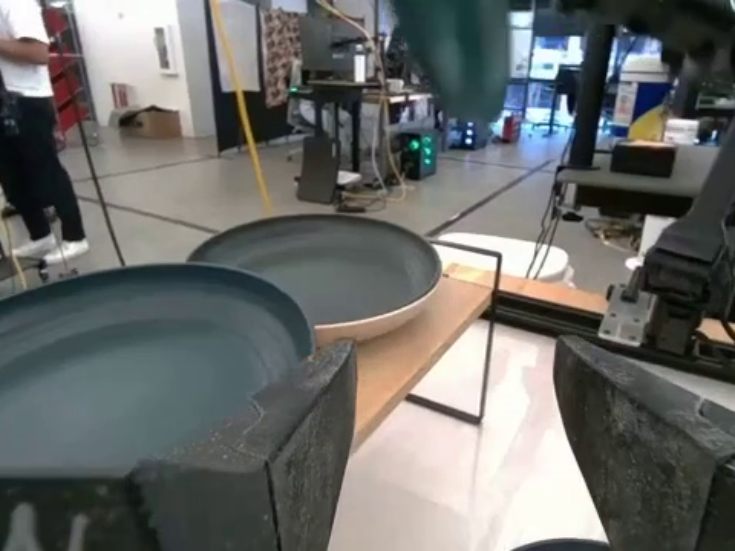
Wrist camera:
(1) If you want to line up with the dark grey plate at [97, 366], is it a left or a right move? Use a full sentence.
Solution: Relative to the gripper, the dark grey plate at [97, 366] is on the left.
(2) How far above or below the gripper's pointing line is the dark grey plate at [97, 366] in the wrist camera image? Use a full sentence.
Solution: Relative to where the jaws point in the wrist view, the dark grey plate at [97, 366] is 7.2 cm down.
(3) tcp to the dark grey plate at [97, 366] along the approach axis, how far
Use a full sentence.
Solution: The remaining forward travel before the fingers are even with the dark grey plate at [97, 366] is 12.3 cm.
